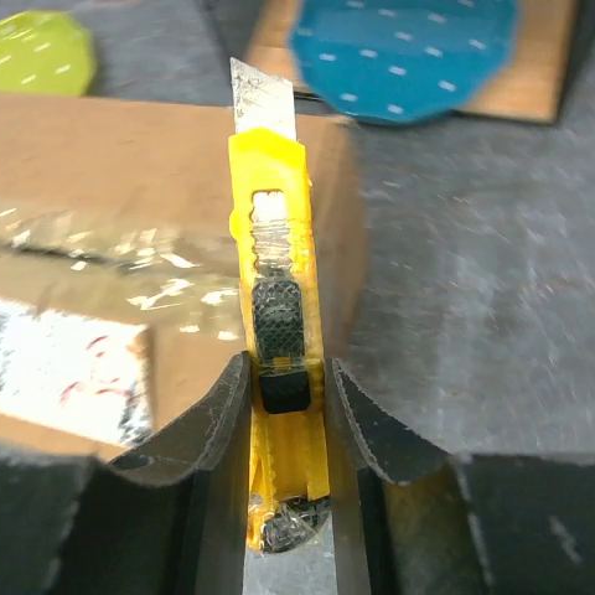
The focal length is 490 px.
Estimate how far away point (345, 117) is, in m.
0.454
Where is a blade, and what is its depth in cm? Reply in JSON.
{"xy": [262, 96], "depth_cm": 13.9}
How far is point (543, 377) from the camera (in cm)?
35.7
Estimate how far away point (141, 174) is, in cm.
24.7
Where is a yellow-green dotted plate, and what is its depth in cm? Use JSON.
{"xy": [30, 52], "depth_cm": 55.0}
